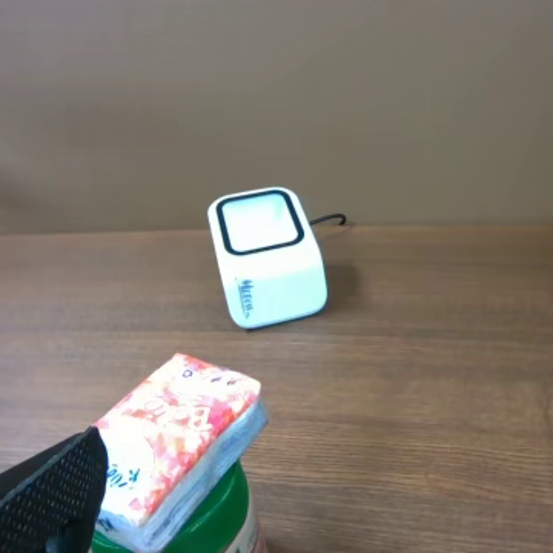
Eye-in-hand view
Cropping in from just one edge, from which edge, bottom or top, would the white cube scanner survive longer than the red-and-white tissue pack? bottom
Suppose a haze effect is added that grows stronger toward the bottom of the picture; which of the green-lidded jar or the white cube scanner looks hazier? the green-lidded jar
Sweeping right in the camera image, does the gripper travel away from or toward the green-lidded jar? away from
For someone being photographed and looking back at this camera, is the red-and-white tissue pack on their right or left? right
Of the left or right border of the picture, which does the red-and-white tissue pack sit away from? right
